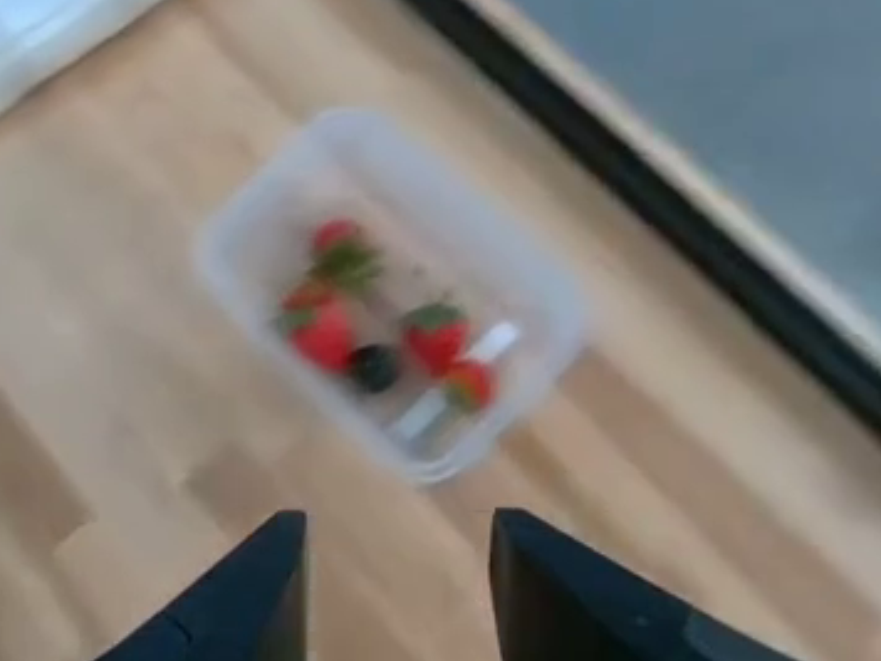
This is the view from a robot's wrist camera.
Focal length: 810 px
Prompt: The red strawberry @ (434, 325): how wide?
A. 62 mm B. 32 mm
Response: B

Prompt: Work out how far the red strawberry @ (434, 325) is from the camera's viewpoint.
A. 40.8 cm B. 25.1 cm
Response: A

